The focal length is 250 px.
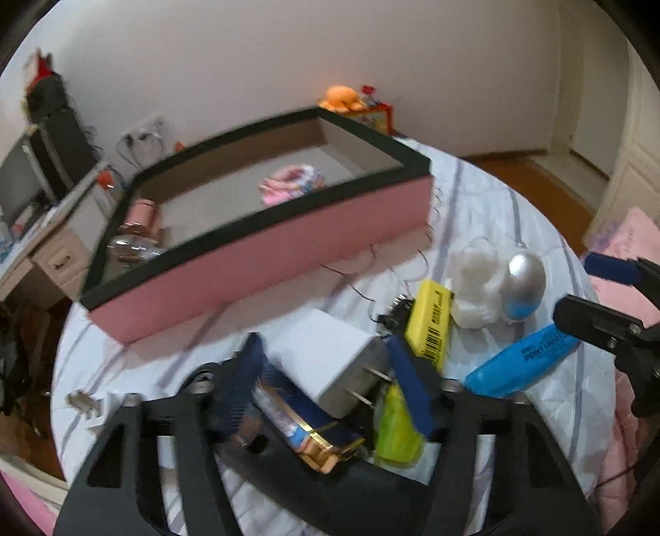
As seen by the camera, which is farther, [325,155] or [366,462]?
[325,155]

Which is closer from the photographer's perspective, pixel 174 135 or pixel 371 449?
pixel 371 449

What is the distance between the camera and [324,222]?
15.9 cm

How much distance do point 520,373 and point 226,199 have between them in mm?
304

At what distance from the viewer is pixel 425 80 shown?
1.119m

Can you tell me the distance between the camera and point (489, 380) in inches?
3.92

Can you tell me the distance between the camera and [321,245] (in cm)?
17.1

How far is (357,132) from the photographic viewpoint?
237 mm

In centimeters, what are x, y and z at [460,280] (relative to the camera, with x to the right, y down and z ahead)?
(7.2, 0.5, 12.1)

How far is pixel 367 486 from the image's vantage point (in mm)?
82

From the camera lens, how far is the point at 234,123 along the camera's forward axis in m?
1.028

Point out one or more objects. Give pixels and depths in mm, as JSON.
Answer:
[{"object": "green highlighter", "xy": [396, 429], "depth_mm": 95}, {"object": "white plush toy", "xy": [474, 289], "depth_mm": 114}, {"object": "white charger", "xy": [330, 359], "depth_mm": 104}, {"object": "yellow highlighter", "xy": [429, 322], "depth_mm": 126}]

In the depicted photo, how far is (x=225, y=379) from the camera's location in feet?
0.253

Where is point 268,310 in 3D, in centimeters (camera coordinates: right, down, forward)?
(-3.7, 2.6, 16.4)

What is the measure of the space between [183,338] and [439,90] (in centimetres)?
177.6

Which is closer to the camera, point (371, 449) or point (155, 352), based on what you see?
point (371, 449)

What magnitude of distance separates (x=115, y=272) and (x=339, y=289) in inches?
7.58

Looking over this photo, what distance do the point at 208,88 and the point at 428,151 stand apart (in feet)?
3.625
